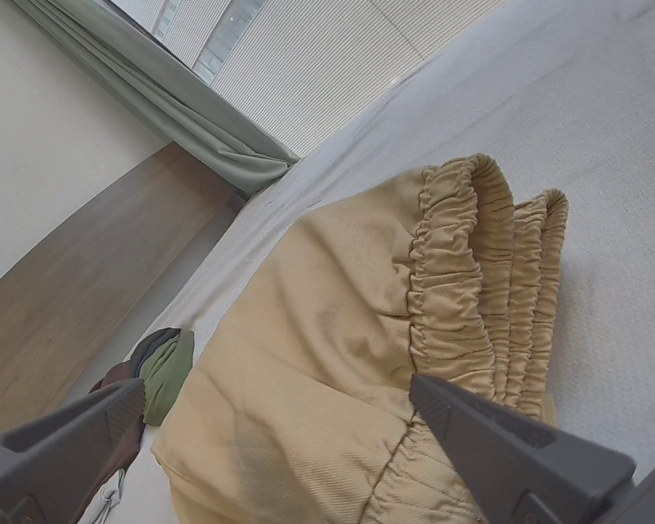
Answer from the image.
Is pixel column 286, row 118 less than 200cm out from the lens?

yes

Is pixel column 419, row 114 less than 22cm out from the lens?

no

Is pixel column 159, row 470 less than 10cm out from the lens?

no

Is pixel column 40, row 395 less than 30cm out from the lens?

no

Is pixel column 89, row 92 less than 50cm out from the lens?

no

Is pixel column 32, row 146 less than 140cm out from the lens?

yes

